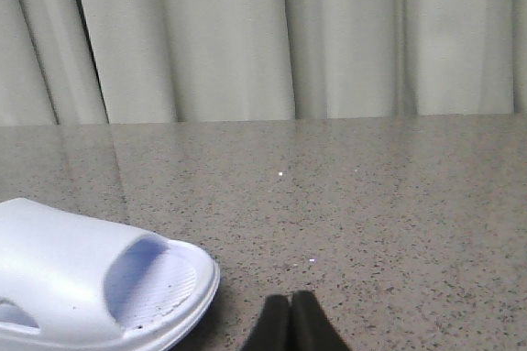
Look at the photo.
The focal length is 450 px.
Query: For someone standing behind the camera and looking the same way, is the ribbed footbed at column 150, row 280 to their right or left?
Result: left
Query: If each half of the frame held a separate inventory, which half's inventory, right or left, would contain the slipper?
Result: left
